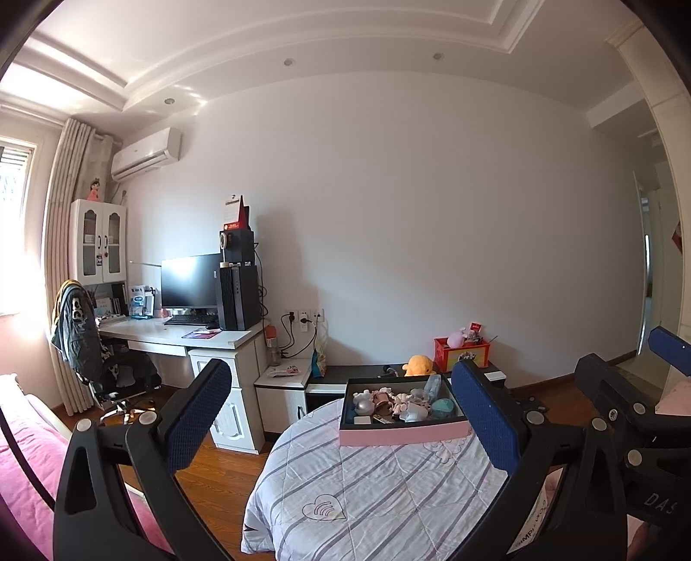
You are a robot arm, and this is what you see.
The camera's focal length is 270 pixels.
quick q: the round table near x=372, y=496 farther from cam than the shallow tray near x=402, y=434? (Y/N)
N
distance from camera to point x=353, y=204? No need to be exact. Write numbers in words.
five feet
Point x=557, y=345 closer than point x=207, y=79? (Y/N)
N
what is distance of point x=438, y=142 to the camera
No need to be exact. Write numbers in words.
five feet
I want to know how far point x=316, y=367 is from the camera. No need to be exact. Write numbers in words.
five feet
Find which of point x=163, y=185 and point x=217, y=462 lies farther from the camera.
point x=163, y=185
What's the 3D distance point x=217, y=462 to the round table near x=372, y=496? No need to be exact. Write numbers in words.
four feet
